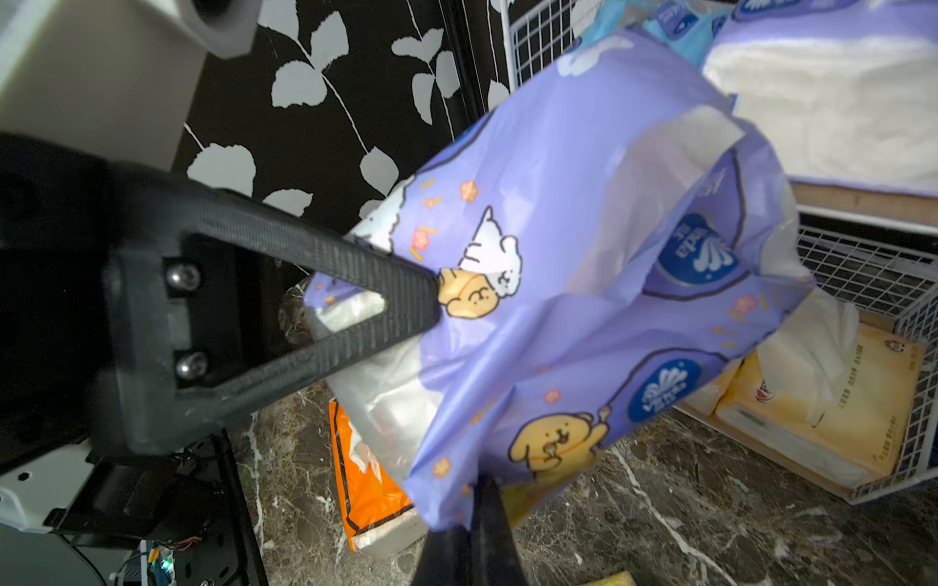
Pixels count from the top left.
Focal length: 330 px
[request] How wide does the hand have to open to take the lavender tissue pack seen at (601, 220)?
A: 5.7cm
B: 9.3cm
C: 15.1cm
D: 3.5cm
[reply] B
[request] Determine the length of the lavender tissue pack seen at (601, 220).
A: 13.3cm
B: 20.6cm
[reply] A
